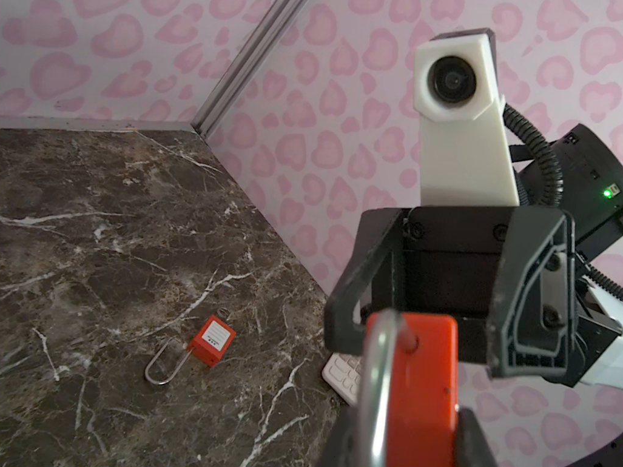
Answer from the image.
(1) Find the real distance, not the image one, between point (270, 152) and point (491, 292). Answer in millimeters.
Solution: 740
(2) Please tell me the depth of point (444, 182) as seen from the camera. Answer in millimeters.
Solution: 188
(3) How much further from the camera does point (270, 152) appear to be than point (290, 378) in millimeters?
Solution: 263
(4) Of the two, point (164, 108) and point (566, 226), which one is farther back?
Solution: point (164, 108)
(5) Depth of point (491, 292) from the viewer in millimeters?
Solution: 178
(6) What distance is point (535, 87) from the camera at in millimeters?
Solution: 611
